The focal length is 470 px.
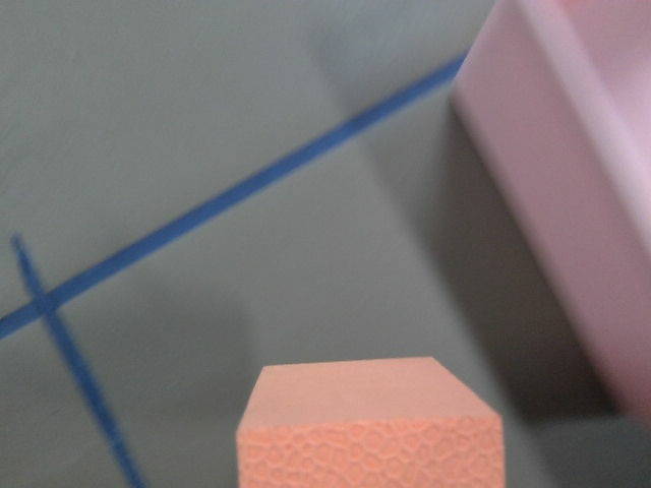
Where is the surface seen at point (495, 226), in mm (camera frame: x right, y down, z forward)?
(101, -12, 281)

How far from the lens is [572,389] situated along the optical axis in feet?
0.919

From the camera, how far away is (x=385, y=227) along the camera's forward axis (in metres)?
0.278

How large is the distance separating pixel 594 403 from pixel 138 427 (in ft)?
0.870

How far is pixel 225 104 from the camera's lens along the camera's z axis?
0.277 m

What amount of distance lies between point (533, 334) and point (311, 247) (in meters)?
0.141

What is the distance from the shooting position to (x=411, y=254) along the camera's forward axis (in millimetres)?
278

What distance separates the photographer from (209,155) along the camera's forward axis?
0.900 feet

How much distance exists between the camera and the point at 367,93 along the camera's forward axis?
282mm

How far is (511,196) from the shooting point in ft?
0.901

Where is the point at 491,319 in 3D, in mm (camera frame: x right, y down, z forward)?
(98, 43, 279)

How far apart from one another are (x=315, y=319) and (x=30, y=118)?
20.1 centimetres

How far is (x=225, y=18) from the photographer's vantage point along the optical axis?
0.283 meters

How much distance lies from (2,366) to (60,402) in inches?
1.49

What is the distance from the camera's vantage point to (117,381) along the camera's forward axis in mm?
266

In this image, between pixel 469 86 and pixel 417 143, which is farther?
pixel 417 143

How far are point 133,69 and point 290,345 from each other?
0.184 metres

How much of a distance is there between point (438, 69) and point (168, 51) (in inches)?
6.35

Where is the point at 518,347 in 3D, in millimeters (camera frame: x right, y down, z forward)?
(113, 59, 279)

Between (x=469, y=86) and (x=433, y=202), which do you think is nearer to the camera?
(x=469, y=86)
